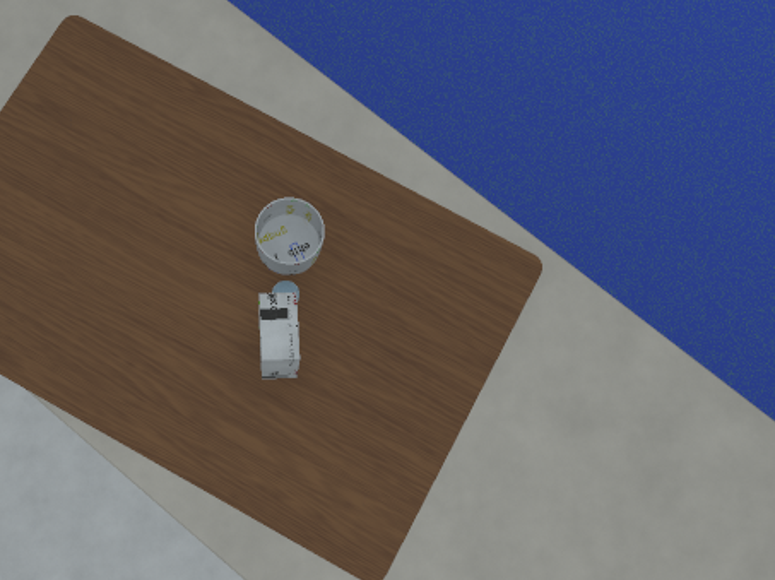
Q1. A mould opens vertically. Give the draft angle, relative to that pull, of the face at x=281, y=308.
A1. 90 degrees

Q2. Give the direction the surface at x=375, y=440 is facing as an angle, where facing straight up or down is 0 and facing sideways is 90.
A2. 0 degrees

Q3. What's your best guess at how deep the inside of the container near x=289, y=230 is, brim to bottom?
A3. 47 millimeters

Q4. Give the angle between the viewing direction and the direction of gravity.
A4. 17 degrees

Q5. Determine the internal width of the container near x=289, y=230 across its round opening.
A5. 76 millimeters

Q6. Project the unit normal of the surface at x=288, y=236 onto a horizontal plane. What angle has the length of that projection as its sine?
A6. 0 degrees

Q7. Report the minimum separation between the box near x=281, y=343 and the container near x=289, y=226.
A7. 48 millimeters

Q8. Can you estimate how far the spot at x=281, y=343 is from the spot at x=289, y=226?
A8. 195 millimeters

